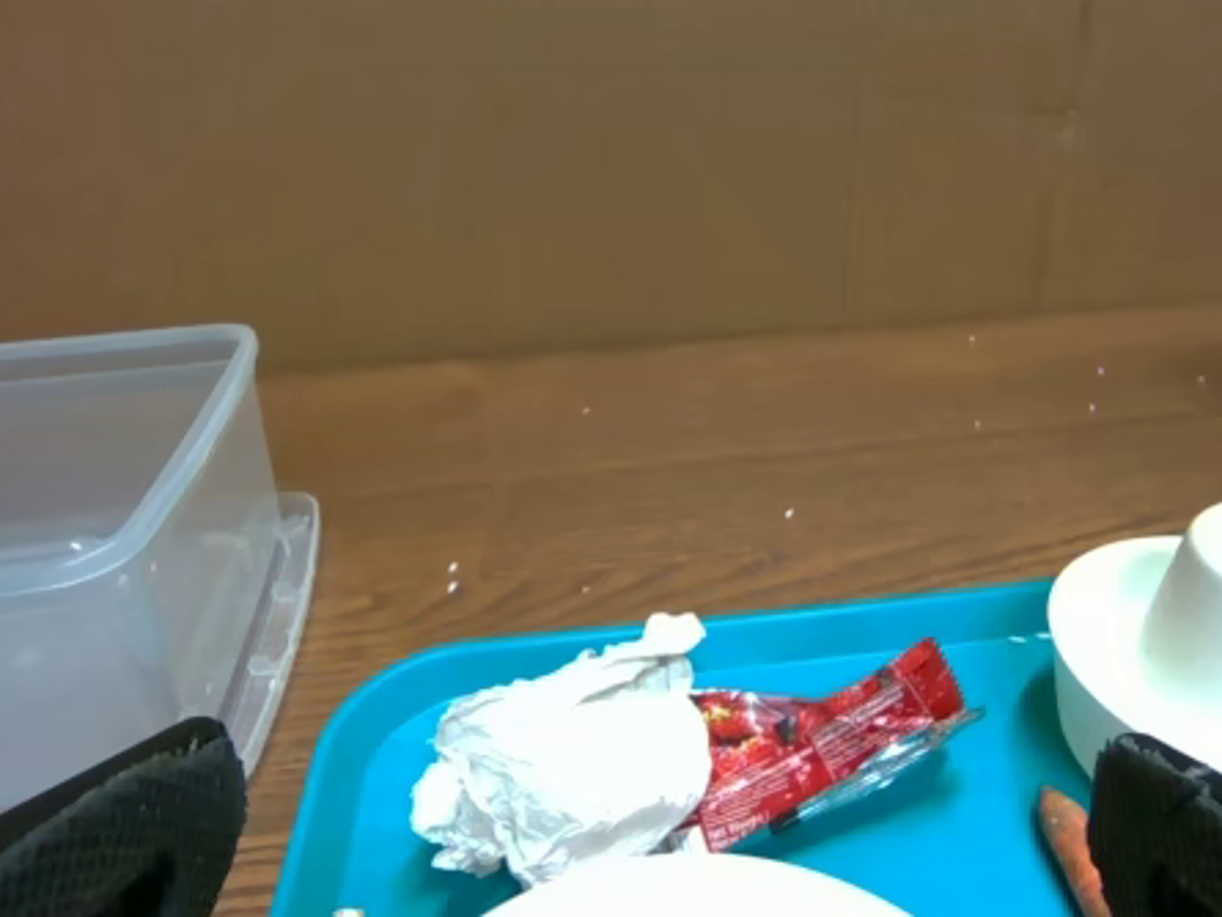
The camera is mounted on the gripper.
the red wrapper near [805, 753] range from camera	28.0 cm
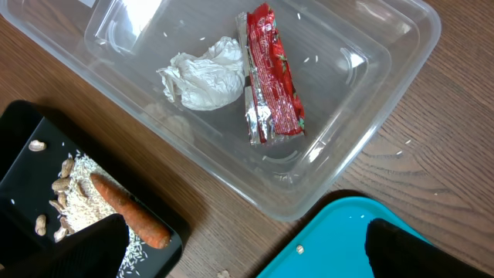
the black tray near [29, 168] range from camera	33.4 cm
